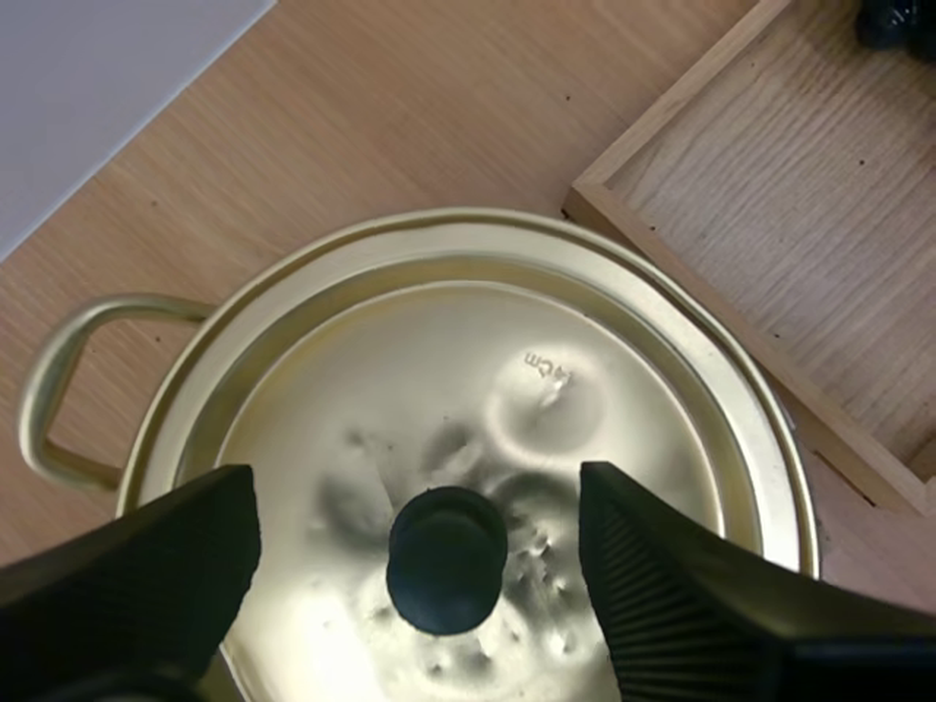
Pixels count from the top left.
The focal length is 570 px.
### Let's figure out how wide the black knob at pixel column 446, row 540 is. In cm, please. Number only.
2.4

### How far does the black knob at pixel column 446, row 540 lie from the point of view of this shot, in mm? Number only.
112

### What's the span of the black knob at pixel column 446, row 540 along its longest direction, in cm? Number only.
3.4

